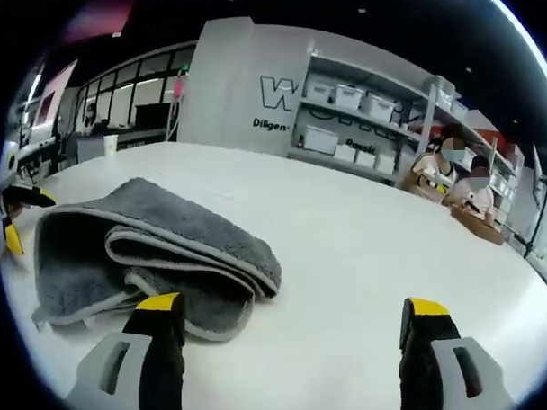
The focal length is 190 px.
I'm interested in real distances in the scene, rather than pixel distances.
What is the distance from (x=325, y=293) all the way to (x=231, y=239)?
0.372 ft

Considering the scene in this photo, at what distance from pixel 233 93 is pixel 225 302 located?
2744mm

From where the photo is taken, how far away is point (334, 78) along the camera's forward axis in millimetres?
2041

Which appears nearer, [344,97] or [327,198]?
[327,198]

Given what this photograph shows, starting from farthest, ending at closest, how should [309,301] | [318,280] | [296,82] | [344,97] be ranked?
[296,82]
[344,97]
[318,280]
[309,301]

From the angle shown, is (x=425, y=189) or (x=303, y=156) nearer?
(x=425, y=189)

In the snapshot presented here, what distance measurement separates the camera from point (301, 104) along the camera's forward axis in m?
2.26

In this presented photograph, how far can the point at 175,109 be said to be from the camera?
2.20 m

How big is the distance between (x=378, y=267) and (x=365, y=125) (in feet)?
8.46

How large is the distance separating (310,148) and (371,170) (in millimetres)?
754

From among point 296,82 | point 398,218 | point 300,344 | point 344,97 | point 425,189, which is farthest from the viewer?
point 296,82

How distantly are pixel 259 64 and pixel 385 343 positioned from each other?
9.524ft

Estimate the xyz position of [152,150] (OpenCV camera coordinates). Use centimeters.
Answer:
(-55.7, -25.2, 72.1)

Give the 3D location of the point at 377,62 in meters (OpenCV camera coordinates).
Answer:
(1.417, -2.075, 1.845)

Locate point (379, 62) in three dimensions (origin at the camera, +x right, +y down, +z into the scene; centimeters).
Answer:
(144.6, -208.2, 183.9)

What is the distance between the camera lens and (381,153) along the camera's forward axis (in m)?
2.08

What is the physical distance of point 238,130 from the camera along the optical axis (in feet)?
8.24

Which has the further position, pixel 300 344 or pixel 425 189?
pixel 425 189

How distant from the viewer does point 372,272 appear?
0.22m

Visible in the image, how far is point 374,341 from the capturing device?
0.12 meters

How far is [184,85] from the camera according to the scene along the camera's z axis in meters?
2.18

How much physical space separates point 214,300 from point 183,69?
4010 mm

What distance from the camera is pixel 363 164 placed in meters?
2.10
